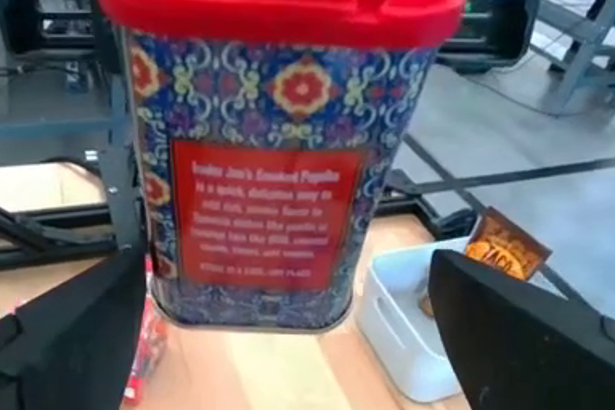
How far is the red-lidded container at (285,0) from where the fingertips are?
approx. 6.3 centimetres
